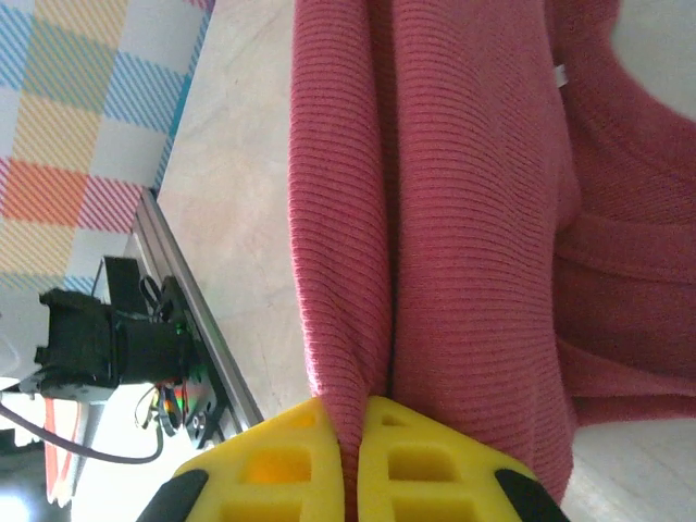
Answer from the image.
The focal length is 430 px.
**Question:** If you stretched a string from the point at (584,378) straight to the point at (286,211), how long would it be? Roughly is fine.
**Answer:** roughly 0.24 m

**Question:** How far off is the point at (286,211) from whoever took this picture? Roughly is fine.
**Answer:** 0.33 m.

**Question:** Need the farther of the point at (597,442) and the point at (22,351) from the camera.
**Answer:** I'd go with the point at (22,351).

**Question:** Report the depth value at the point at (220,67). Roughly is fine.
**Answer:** Depth: 0.46 m.

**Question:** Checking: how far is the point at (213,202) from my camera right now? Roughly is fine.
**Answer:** Approximately 0.44 m.

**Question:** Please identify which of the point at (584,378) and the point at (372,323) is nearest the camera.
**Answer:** It looks like the point at (372,323) is nearer.

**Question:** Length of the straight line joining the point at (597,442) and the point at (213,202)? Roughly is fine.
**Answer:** Approximately 0.38 m.

